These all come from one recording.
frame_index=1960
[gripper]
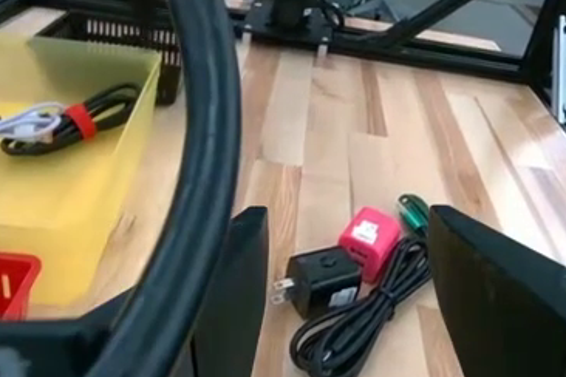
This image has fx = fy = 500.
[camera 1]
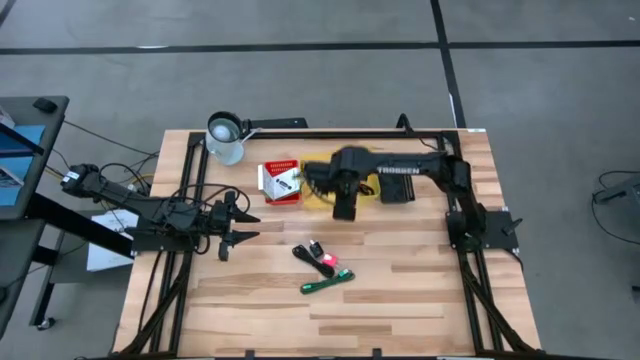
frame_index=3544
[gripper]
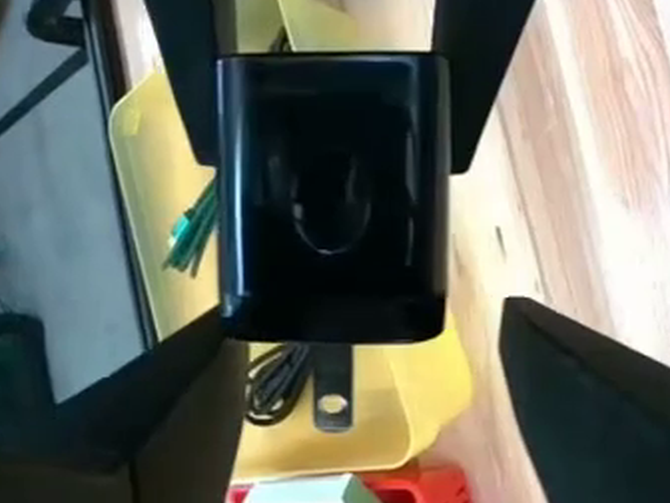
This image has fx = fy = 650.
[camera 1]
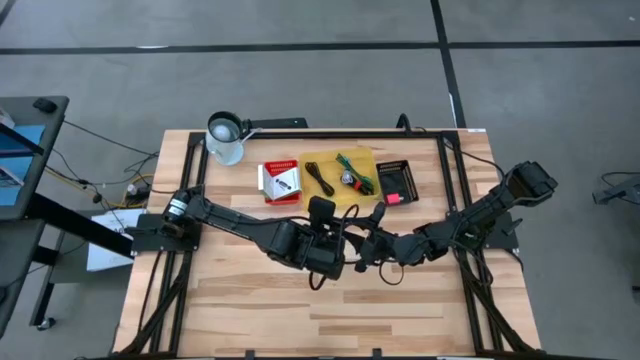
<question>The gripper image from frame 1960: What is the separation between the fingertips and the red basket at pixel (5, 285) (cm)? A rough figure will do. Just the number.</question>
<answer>22</answer>
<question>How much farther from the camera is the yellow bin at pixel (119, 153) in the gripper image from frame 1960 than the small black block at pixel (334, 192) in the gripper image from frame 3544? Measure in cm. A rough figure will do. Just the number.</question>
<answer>26</answer>
